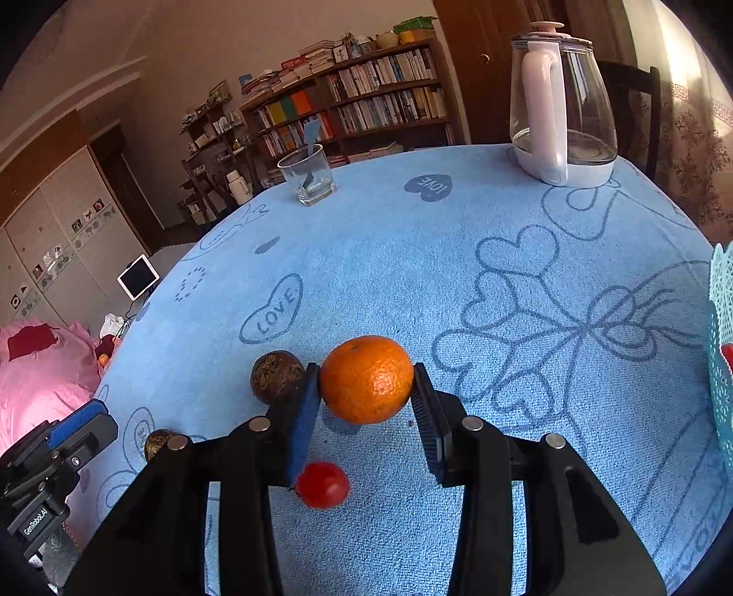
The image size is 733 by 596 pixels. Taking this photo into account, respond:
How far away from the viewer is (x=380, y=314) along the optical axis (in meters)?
0.21

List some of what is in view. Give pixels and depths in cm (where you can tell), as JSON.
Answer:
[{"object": "basket", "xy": [722, 349]}, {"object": "counter", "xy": [412, 257], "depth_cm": 24.0}, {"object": "orange", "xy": [367, 378], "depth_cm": 10.0}]

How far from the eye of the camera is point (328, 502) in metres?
0.11

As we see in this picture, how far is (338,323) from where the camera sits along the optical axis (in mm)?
216

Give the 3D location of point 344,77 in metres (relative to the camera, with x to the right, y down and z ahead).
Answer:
(-0.129, -1.482, 1.437)

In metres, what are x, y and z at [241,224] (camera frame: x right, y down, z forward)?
(-0.207, -0.128, 0.434)

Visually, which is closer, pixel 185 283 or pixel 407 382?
pixel 407 382

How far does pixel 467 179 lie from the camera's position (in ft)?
1.02

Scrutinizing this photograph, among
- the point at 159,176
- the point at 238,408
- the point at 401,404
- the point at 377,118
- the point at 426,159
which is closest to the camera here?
the point at 401,404

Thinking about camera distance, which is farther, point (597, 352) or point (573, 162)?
point (573, 162)

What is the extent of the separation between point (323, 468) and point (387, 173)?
15.35 inches

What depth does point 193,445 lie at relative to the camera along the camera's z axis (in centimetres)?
6.6

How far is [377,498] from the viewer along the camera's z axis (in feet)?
0.39

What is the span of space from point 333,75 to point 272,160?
98.1 cm

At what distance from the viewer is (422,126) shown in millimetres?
1569

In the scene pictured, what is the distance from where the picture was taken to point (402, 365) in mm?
105

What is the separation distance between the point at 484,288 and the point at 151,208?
5.66 metres

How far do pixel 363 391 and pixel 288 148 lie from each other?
2.42 meters
